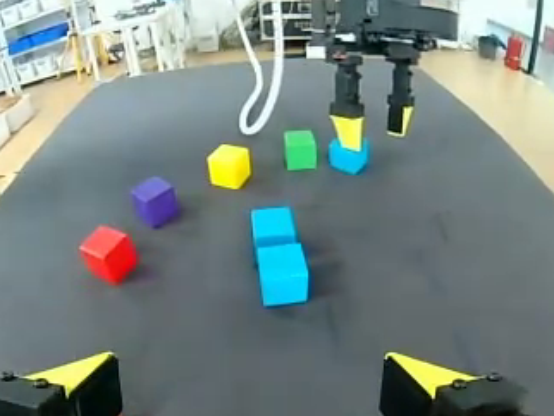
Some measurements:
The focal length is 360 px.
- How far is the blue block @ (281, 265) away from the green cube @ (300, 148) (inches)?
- 6.5 in
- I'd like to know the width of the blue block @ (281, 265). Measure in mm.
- 30 mm
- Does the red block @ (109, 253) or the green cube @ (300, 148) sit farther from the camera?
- The green cube
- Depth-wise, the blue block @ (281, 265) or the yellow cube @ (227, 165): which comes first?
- The blue block
